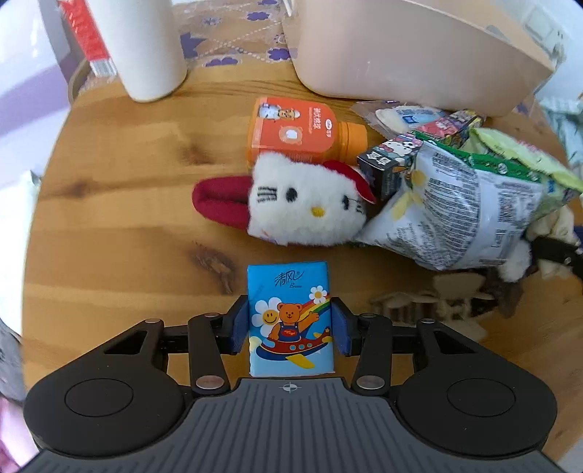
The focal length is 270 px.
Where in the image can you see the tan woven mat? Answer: I can't find the tan woven mat in this picture.
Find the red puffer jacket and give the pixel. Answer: The camera can't see the red puffer jacket from here.
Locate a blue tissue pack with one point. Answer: column 290, row 317
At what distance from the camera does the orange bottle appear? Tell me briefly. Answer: Measured from the camera, the orange bottle is 154mm away.
